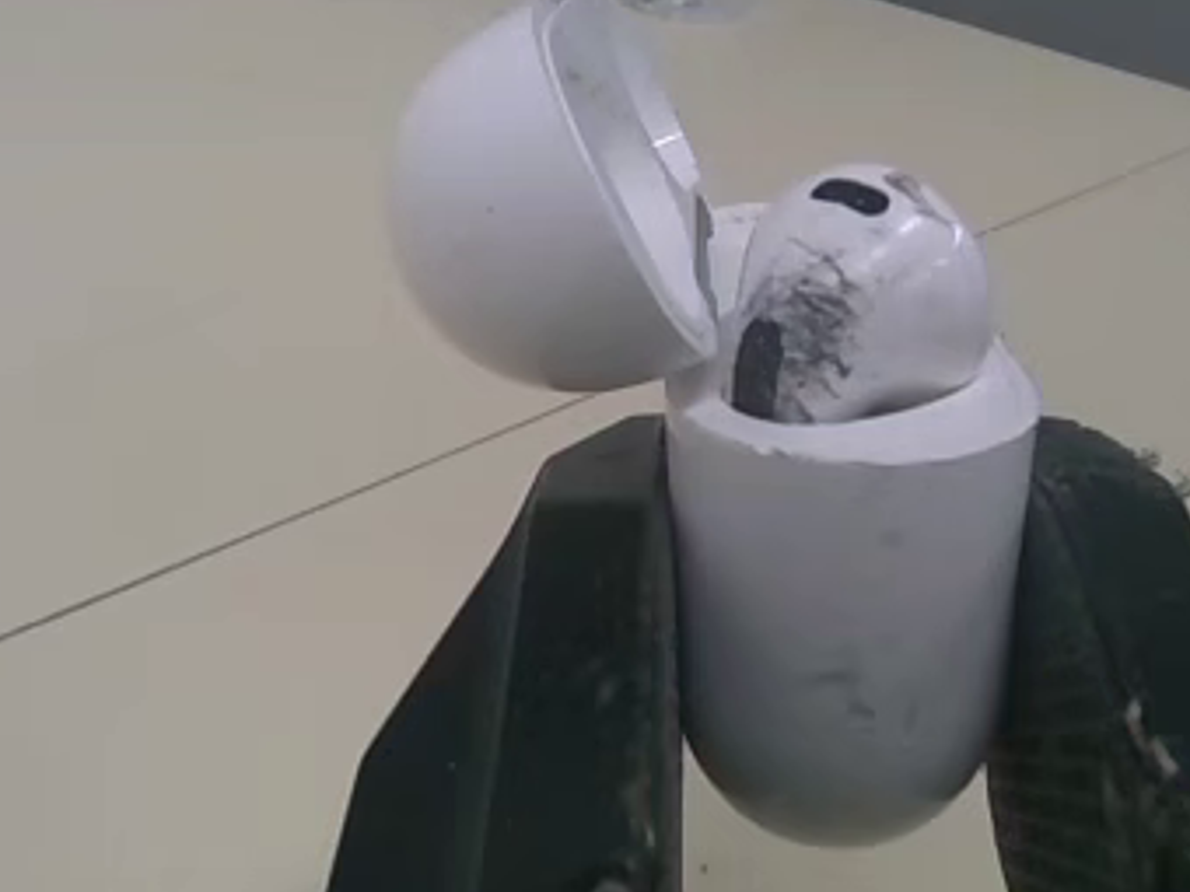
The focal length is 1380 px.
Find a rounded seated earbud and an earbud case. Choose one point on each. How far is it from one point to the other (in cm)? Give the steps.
Rounded seated earbud: pixel (852, 295), depth ≈ 6.9 cm
Earbud case: pixel (838, 638), depth ≈ 7.2 cm
Offset in the image plane ≈ 1.8 cm
Depth offset = 7.2 - 6.9 = 0.3 cm
Distance = √(offset in the image plane² + depth offset²) = √(1.8² + 0.3²) = 1.8 cm
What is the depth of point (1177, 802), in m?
0.061
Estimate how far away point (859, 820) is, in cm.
7.8
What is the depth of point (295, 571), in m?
0.247
